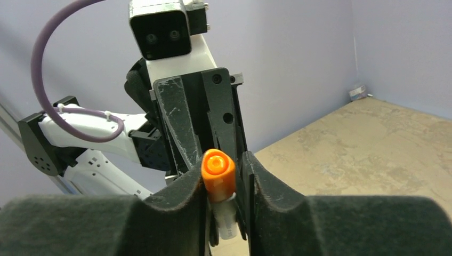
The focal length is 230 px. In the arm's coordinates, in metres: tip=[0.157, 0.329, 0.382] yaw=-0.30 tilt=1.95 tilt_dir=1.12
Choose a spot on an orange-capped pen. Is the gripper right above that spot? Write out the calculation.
Orange-capped pen: at (218, 165)
Spot straight below the gripper: (232, 164)
Error right in the image ≈ 0.010 m (as if seen from straight overhead; perspective puts the point's pixel left of the landing spot)
Error up in the image ≈ -0.055 m
Image right, in the arm's axes = (cos(yaw), sin(yaw)) = (cos(-0.30), sin(-0.30)) = (0.955, -0.296)
Image up, in the arm's axes = (-sin(yaw), cos(yaw)) = (0.296, 0.955)
Move = error right × image right + error up × image up = 0.010 × (0.955, -0.296) + (-0.055) × (0.296, 0.955) = (-0.007, -0.055) m
Goal = tip + move = (0.157, 0.329) + (-0.007, -0.055) = (0.150, 0.274) m
Distance to move = √((-0.007)² + (-0.055)²) = 0.055 m
Lined up (within 0.02 m)? 0.055 ≥ 0.02, so no
